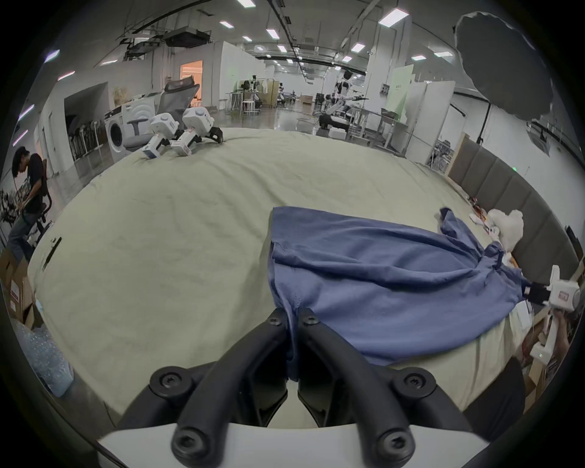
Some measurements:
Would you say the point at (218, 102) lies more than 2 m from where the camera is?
yep
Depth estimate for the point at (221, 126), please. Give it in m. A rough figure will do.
approx. 3.11 m
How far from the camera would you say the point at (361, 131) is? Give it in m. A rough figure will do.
approx. 3.32 m
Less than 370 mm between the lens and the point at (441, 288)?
yep
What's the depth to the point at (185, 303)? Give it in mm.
approx. 177 mm
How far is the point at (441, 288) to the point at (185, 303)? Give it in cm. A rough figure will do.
approx. 37 cm
